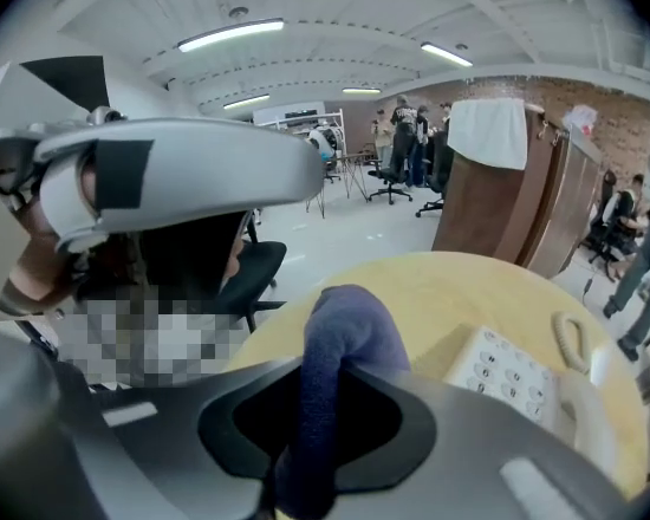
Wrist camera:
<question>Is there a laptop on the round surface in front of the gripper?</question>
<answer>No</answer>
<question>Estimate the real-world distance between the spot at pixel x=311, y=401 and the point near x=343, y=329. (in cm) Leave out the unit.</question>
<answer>4.2</answer>
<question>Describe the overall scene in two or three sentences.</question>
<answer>A gripper holds a soft purple-blue object over a round, pale yellow table with a white corded phone on it. Behind it is a large white-ceilinged room with office chairs, brown panels with a pale cloth draped over them, and a brick wall. Several people are standing or sitting in the background.</answer>
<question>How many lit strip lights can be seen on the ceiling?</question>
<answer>Four</answer>
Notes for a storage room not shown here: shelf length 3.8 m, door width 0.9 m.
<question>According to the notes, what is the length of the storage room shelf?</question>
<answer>3.8 m</answer>
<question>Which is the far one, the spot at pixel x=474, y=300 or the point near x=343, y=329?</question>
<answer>spot at pixel x=474, y=300</answer>
